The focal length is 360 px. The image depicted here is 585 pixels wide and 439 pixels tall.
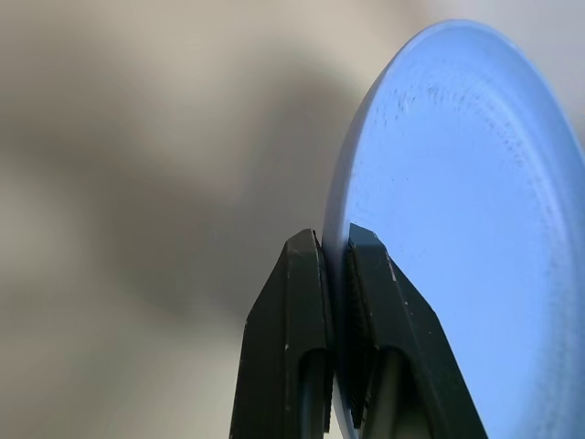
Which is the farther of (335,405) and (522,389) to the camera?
(522,389)

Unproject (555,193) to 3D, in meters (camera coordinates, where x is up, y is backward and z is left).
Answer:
(0.014, -0.197, -0.148)

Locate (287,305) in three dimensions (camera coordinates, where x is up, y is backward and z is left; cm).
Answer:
(-1.6, -6.6, 0.0)

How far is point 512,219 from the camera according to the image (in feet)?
0.591

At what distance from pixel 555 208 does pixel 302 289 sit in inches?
7.65

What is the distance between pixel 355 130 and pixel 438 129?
7.5 cm

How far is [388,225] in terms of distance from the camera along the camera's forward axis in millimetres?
124

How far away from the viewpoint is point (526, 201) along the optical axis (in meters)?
0.188

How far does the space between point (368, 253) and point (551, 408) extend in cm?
16.1

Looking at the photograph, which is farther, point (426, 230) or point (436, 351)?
point (426, 230)

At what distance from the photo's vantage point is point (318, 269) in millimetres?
74

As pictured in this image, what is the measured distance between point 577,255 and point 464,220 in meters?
0.094

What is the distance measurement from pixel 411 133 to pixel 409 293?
0.086 m

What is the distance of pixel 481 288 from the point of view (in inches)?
6.16

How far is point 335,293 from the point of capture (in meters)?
0.076

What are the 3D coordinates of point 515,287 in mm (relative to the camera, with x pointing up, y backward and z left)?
(-34, -175, -112)

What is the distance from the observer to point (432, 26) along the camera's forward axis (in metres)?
0.129

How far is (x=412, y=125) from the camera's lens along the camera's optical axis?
0.450ft

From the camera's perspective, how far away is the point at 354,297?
0.070 m

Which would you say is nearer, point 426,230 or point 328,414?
point 328,414

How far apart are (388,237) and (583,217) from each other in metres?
0.147
